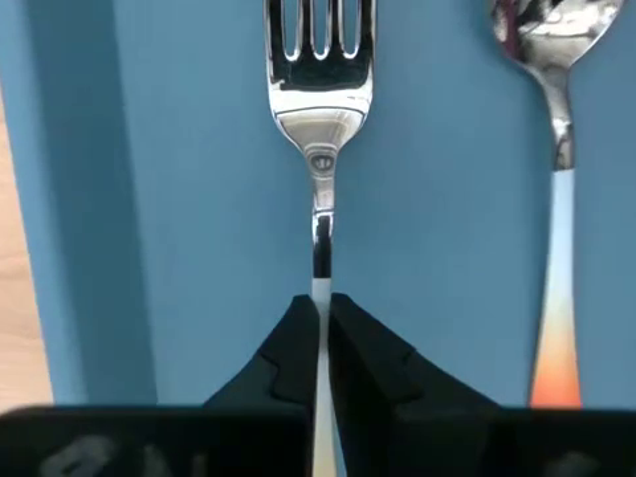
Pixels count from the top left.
Q: What distance is the surface at (x=292, y=374) from the camera at?
1. 3.1 centimetres 2. 6.3 centimetres 3. 12.8 centimetres
A: 2
Q: Is it the case that the surface at (x=227, y=186) is closer to the camera than the fork at (x=321, y=80)?
1. Yes 2. No
A: 2
Q: What's the depth of the spoon at (x=554, y=93) in this frame?
1. 11.0 centimetres 2. 19.3 centimetres
A: 1
Q: Find the real distance, not the image one, between the surface at (x=92, y=150) and the fork at (x=321, y=80).
1. 3.7 centimetres 2. 11.2 centimetres 3. 6.4 centimetres
A: 3
Q: So how far away from us is the surface at (x=590, y=69) in this picture?
1. 11.2 centimetres 2. 20.8 centimetres 3. 6.0 centimetres 4. 3.2 centimetres
A: 1
Q: How far into the scene is the surface at (x=620, y=374), counting from the camera?
1. 24.7 centimetres 2. 12.9 centimetres
A: 2
Q: how far apart the spoon at (x=554, y=93) and the surface at (x=620, y=374)
1. 4.9 centimetres 2. 8.2 centimetres
A: 2
